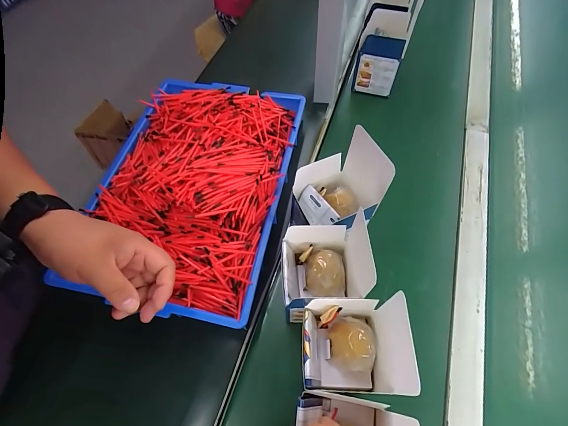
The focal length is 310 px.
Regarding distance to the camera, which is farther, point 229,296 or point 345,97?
point 345,97

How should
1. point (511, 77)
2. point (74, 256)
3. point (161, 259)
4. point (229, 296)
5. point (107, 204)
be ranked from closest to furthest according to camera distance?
point (74, 256) < point (161, 259) < point (229, 296) < point (107, 204) < point (511, 77)

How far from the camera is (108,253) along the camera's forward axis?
0.979ft

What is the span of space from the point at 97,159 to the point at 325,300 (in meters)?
0.976

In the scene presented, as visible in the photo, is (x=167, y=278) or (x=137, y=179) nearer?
(x=167, y=278)

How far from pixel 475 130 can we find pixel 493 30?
34.7 cm

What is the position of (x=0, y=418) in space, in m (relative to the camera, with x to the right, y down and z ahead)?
(-0.346, 0.251, 0.376)

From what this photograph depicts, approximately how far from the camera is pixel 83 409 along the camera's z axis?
15.44 inches

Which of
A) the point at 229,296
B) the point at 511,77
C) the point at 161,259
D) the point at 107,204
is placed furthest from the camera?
the point at 511,77

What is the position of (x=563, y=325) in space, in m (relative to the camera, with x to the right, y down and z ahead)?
(0.585, 0.235, 0.645)

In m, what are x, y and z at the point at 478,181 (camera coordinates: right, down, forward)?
(0.336, -0.054, 0.532)

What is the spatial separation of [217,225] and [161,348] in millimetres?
185

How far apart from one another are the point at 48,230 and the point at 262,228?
0.246 meters

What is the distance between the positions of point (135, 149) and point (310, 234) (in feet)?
1.142

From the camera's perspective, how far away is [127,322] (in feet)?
1.419

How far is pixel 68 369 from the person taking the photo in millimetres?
406

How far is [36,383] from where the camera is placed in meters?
0.393

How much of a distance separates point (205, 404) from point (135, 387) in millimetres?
98

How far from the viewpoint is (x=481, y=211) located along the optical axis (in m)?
0.503

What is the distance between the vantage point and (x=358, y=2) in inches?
32.62

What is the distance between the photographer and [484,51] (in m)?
0.714

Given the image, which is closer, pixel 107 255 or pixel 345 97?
pixel 107 255

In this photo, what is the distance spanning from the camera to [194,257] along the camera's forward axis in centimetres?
42.8
